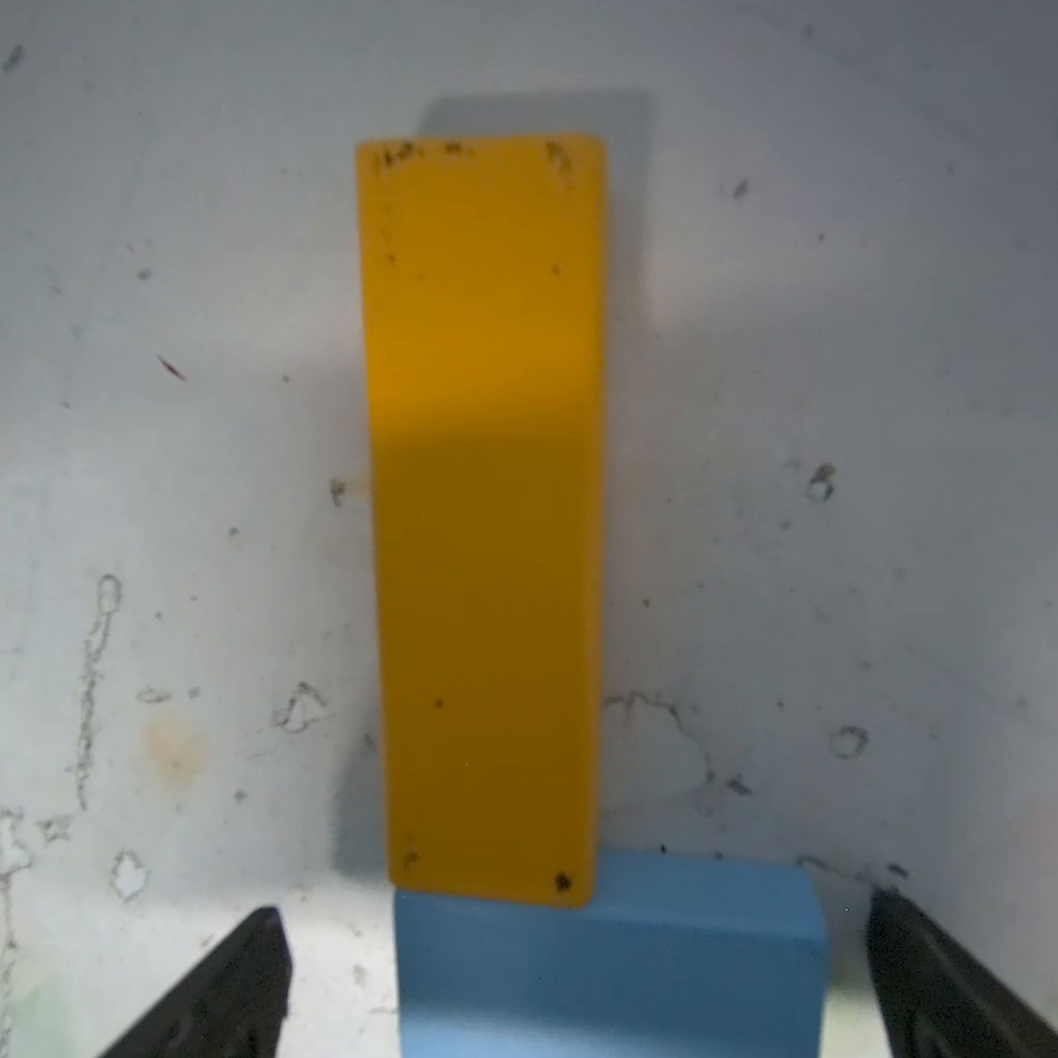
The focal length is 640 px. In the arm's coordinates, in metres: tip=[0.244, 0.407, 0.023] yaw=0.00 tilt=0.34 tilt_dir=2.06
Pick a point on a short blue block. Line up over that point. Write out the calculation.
Short blue block: pixel (658, 994)
Spot straight below the gripper: (560, 921)
Gap right in the image ≈ 0.015 m
Gap up in the image ≈ -0.003 m
Image right, in the arm's axes = (cos(yaw), sin(yaw)) = (cos(0.00), sin(0.00)) = (1.000, 0.000)
Image up, in the arm's axes = (-sin(yaw), cos(yaw)) = (0.000, 1.000)
Move = gap right × image right + gap up × image up = 0.015 × (1.000, 0.000) + (-0.003) × (0.000, 1.000) = (0.015, -0.003) m
New position = tip + move = (0.244, 0.407) + (0.015, -0.003) = (0.259, 0.404) m
Length of the move = √(0.015² + (-0.003)²) = 0.015 m
Already lined up (within 0.02 m)? 0.015 < 0.02, so yes
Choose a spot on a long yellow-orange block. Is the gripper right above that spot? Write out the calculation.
Long yellow-orange block: pixel (481, 217)
Spot straight below the gripper: (560, 921)
Gap right in the image ≈ -0.008 m
Gap up in the image ≈ 0.089 m
Image right, in the arm's axes = (cos(yaw), sin(yaw)) = (cos(0.00), sin(0.00)) = (1.000, 0.000)
Image up, in the arm's axes = (-sin(yaw), cos(yaw)) = (0.000, 1.000)
Move = gap right × image right + gap up × image up = -0.008 × (1.000, 0.000) + 0.089 × (0.000, 1.000) = (-0.008, 0.089) m
New position = tip + move = (0.244, 0.407) + (-0.008, 0.089) = (0.236, 0.496) m
Length of the move = √((-0.008)² + 0.089²) = 0.089 m
Lined up (within 0.02 m)? 0.089 ≥ 0.02, so no
